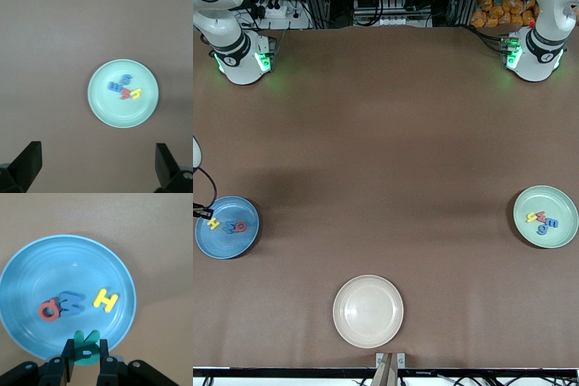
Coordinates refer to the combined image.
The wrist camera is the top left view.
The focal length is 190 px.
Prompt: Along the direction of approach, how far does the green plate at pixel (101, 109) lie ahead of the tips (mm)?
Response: Counting only the direction the gripper points, the green plate at pixel (101, 109) is ahead of the jaw tips by 411 mm.

